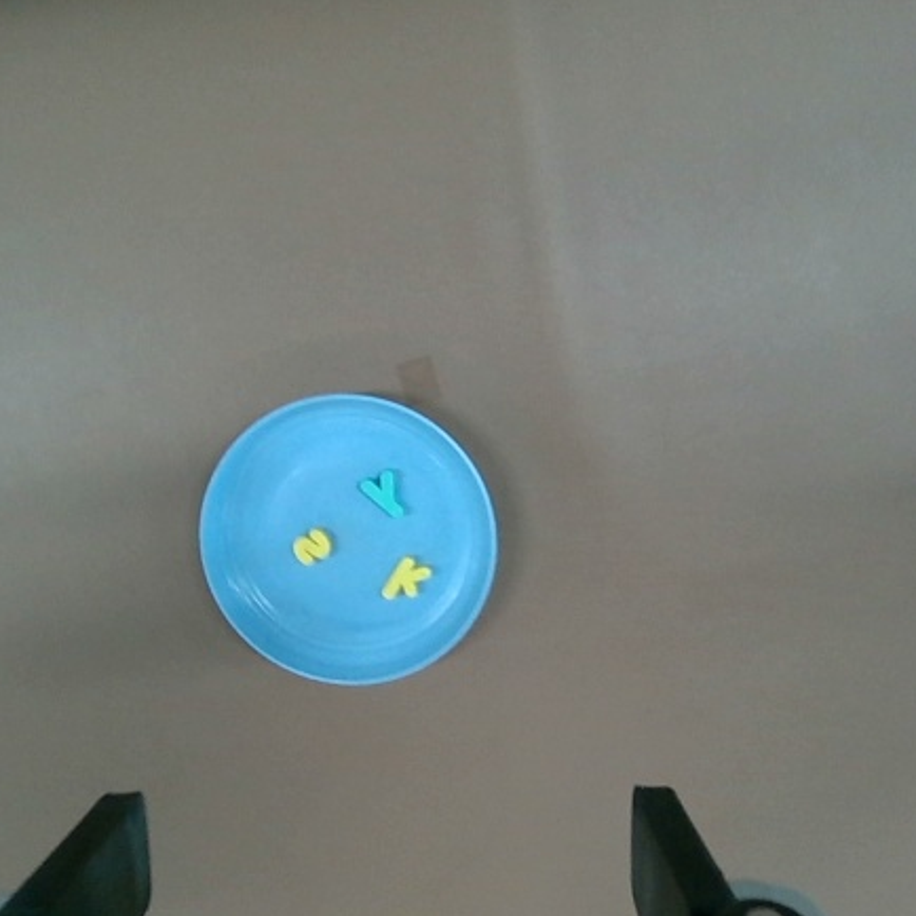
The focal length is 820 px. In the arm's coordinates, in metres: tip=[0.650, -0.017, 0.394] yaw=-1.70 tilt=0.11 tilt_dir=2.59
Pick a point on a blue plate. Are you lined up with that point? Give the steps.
Blue plate: at (347, 518)
Where the gripper would land: (457, 477)
Error right in the image ≈ -0.076 m
Error up in the image ≈ -0.028 m
Image right, in the arm's axes = (cos(yaw), sin(yaw)) = (cos(-1.70), sin(-1.70)) = (-0.129, -0.992)
Image up, in the arm's axes = (-sin(yaw), cos(yaw)) = (0.992, -0.129)
Move = error right × image right + error up × image up = -0.076 × (-0.129, -0.992) + (-0.028) × (0.992, -0.129) = (-0.018, 0.079) m
New position = tip + move = (0.650, -0.017) + (-0.018, 0.079) = (0.632, 0.062) m
Distance to move = √((-0.018)² + 0.079²) = 0.081 m
Lined up (within 0.02 m)? 0.081 ≥ 0.02, so no
